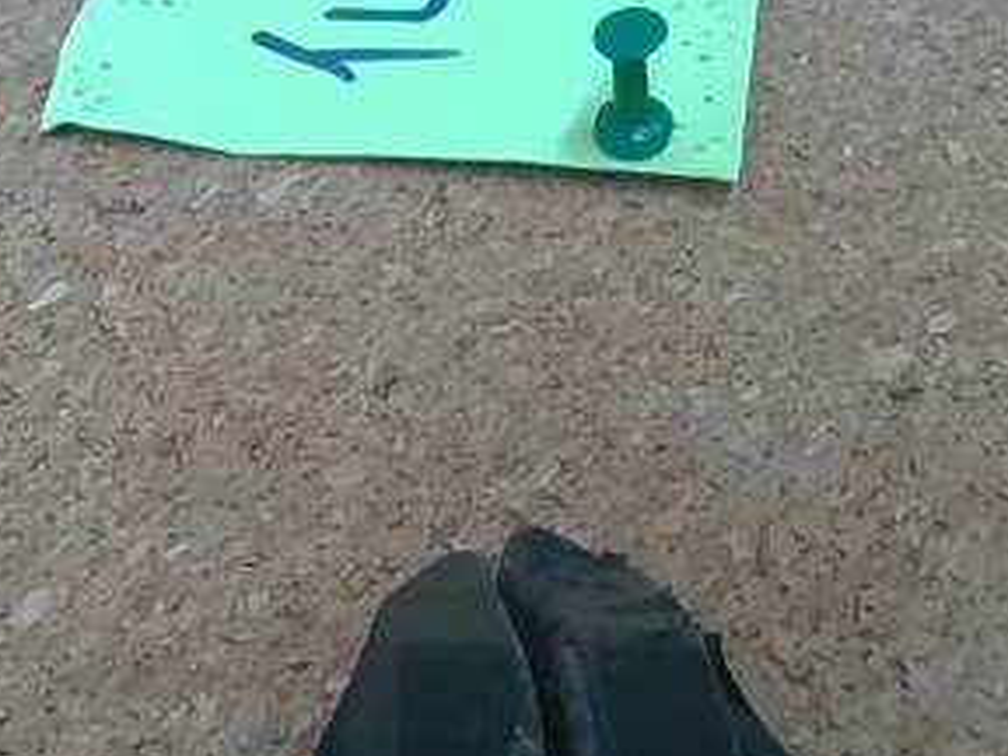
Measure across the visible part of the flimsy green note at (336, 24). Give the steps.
Actual size ≈ 7.9 cm
Endpoints: (78, 7), (756, 53)
Size in the image = √((756 - 78)² + (53 - 7)²) = 680 px
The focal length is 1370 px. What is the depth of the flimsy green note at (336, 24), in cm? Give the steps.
Distance = focal length × actual size / size in the image = 1370 × 7.9 / 680 = 15.9 cm
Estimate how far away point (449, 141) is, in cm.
14.3
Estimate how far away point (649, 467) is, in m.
0.12
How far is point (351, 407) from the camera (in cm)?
12.2
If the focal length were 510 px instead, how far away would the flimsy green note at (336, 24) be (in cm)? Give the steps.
Distance = focal length × actual size / size in the image = 510 × 7.9 / 680 = 5.9 cm
